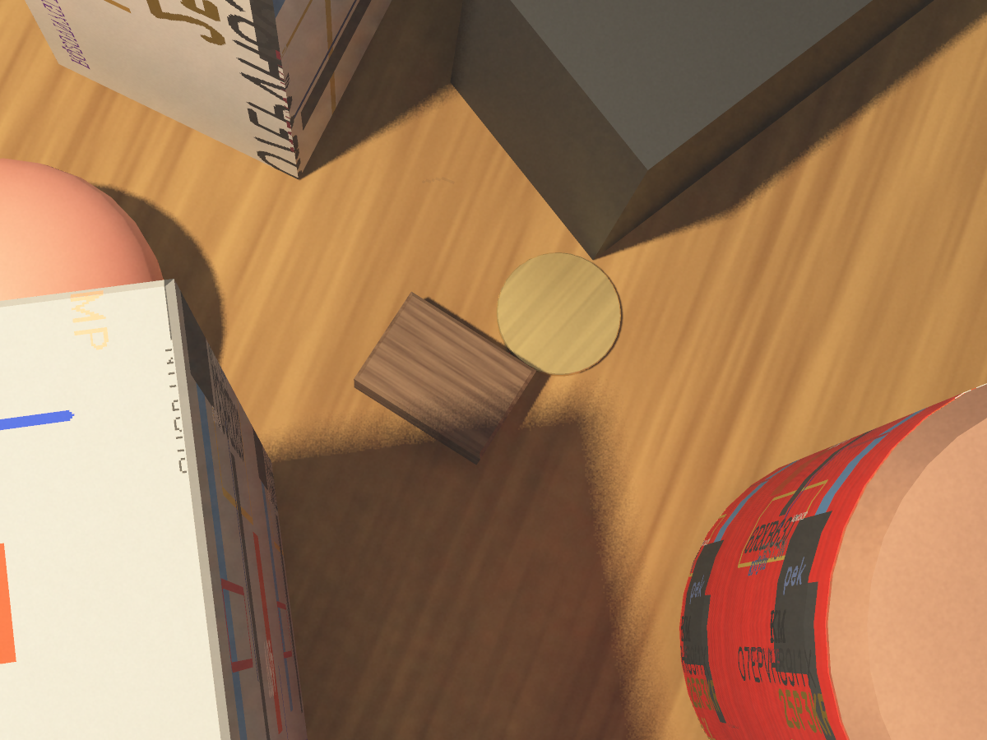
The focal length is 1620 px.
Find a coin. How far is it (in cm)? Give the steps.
Position in the image: (558, 314)
Endpoints: (508, 278), (609, 348)
Size in the image = √((609 - 508)² + (348 - 278)²) = 123 px
Physical size ≈ 2.5 cm
Depth = focal length × physical size / size in the image = 1620 × 2.5 / 123 = 32.9 cm
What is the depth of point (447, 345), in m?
0.310
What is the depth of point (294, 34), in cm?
25.7
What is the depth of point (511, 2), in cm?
26.7
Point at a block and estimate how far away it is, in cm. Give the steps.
Position in the image: (443, 377)
Endpoints: (381, 338), (506, 417)
Size in the image = √((506 - 381)² + (417 - 338)²) = 148 px
Physical size ≈ 2.8 cm
Depth = focal length × physical size / size in the image = 1620 × 2.8 / 148 = 30.6 cm
